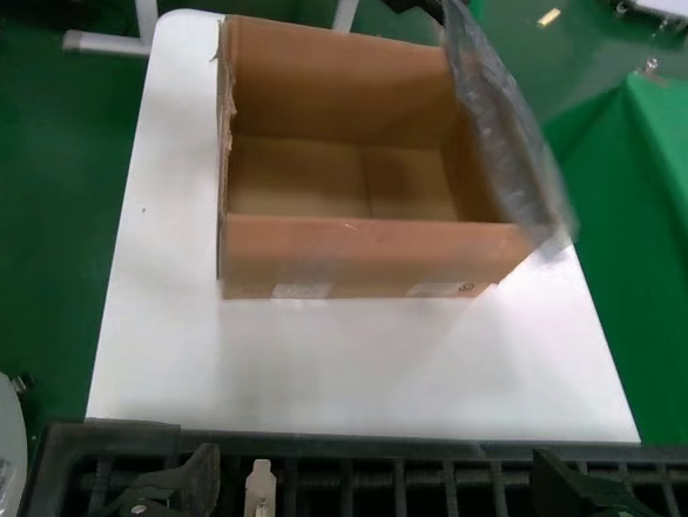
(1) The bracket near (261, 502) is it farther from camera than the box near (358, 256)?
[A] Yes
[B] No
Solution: [B]
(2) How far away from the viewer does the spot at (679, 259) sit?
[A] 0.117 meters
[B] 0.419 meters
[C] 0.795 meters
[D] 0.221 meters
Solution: [C]
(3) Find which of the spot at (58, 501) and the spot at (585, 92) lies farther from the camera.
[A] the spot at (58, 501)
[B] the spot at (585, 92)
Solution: [B]
